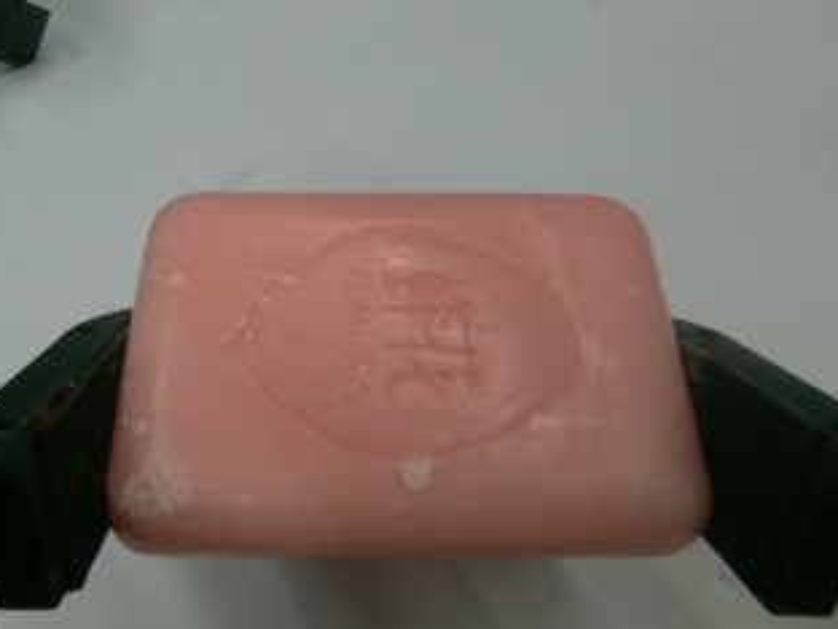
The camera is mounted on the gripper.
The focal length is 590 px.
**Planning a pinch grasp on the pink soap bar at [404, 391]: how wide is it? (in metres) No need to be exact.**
around 0.05 m

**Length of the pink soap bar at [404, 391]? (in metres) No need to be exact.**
around 0.07 m

